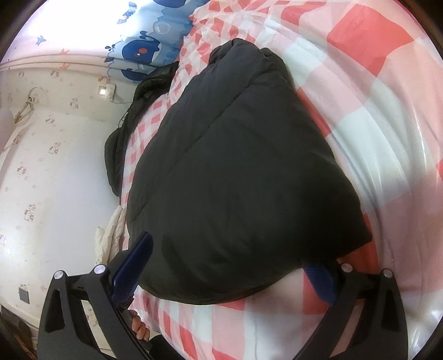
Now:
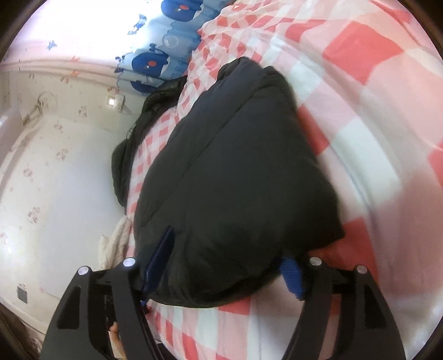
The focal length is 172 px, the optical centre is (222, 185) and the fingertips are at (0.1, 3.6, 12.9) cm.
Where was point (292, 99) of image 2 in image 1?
[291, 84]
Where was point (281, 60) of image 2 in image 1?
[275, 42]
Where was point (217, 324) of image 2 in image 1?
[211, 318]
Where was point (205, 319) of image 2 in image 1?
[200, 313]
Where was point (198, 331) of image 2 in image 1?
[194, 324]
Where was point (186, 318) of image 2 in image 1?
[182, 311]
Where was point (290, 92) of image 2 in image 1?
[288, 76]
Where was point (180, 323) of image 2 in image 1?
[177, 316]
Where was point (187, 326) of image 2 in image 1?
[184, 319]
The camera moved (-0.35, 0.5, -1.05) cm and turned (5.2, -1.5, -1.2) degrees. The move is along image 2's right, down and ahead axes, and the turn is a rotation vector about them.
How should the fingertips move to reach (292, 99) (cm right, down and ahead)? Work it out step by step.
Match in image 1: (291, 84)
Lens distortion: too large to triangulate
Estimated depth ≈ 13.5 cm
Right of the camera ≈ 6.4 cm
Down from the camera ≈ -7.9 cm
From the fingertips = (right, down, depth) - fingertips = (6.4, -7.9, 13.5) - (0.1, 3.6, 12.9) = (6.3, -11.5, 0.6) cm
Between the fingers? no
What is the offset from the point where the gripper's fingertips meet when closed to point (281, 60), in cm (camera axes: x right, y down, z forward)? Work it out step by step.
Match in image 1: (275, 42)
Lens distortion: too large to triangulate
Estimated depth ≈ 16.3 cm
Right of the camera ≈ 7.3 cm
Down from the camera ≈ -15.6 cm
From the fingertips = (right, down, depth) - fingertips = (7.3, -15.6, 16.3) - (0.1, 3.6, 12.9) = (7.2, -19.2, 3.4) cm
Between the fingers? no
